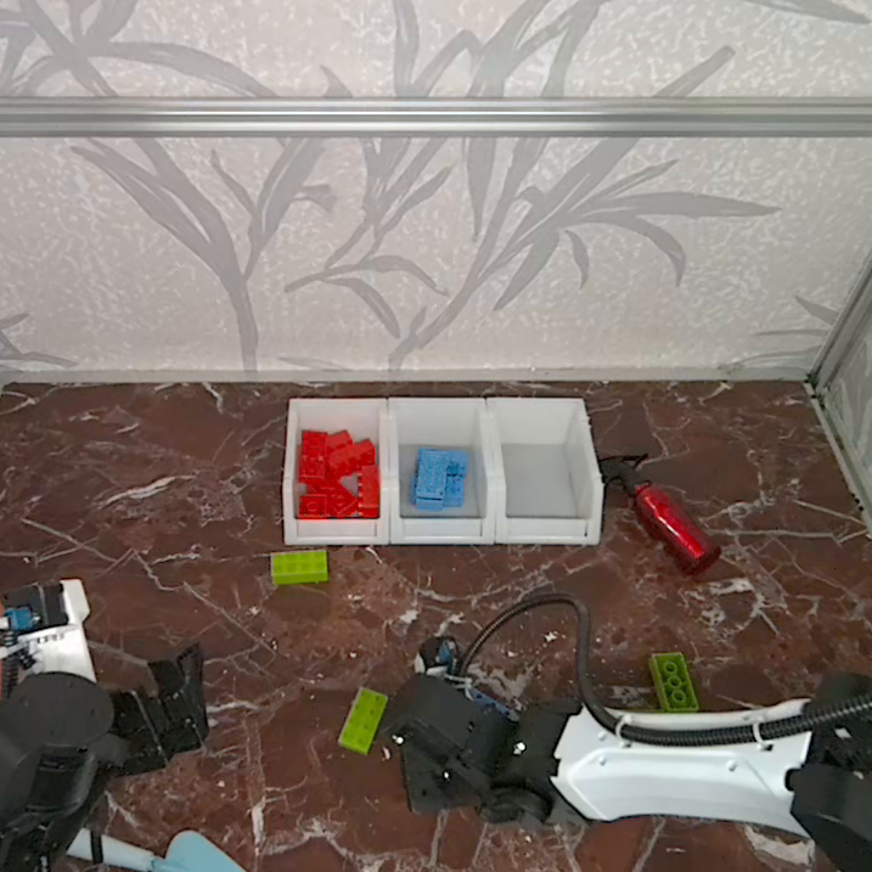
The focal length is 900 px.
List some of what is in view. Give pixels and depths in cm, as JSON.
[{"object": "red lego", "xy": [343, 484], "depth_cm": 109.3}, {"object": "green lego", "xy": [287, 569], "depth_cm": 101.8}, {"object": "white left bin", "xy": [355, 416], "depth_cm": 110.6}]
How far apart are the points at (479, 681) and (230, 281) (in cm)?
58.7
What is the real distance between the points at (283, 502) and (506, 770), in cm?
45.9
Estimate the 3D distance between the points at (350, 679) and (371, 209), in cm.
55.0
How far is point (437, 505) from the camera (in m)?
1.062
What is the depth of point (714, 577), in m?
1.046
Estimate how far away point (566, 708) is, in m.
0.636
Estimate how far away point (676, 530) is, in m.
1.038
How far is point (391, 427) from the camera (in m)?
1.076
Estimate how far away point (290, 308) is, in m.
1.191
